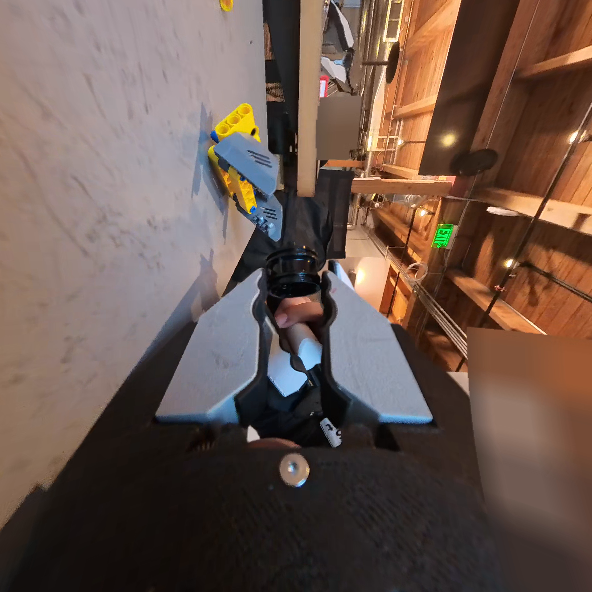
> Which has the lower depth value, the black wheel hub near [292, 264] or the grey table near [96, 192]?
The grey table.
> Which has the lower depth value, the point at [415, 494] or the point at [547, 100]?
The point at [415, 494].
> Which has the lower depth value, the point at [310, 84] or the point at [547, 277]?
The point at [310, 84].
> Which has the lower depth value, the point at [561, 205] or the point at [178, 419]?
The point at [178, 419].
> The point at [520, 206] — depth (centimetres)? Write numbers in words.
Two hundred seventy-one centimetres.
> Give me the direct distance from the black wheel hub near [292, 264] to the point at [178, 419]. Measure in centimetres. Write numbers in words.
Nine centimetres.
